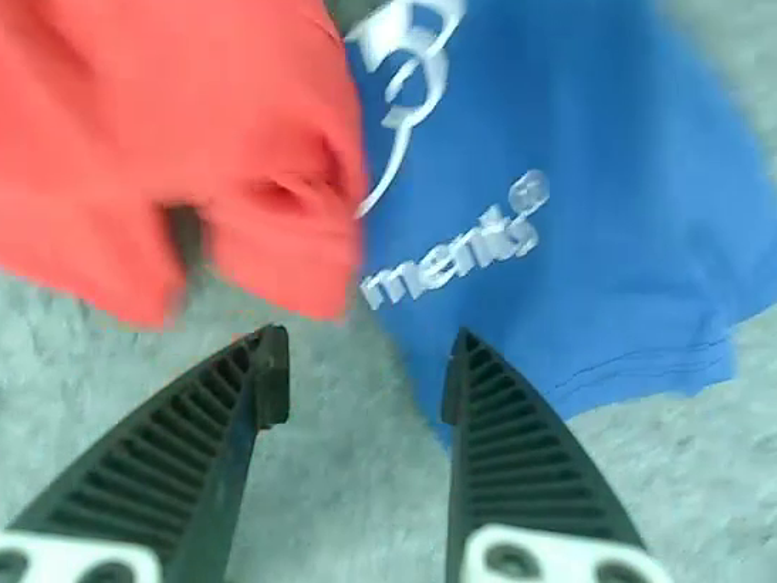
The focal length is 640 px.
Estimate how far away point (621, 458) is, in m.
0.28
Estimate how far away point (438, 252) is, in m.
0.23
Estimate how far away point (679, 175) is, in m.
0.21
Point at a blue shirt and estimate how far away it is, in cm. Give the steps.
Position in the image: (570, 205)
Edge pixels: (362, 291), (725, 96)
Size in pixels = √((725 − 362)² + (291 − 96)²) = 412 px
Actual size ≈ 13.9 cm
Depth = focal length × actual size ÷ size in pixels = 640 × 13.9 ÷ 412 = 21.6 cm
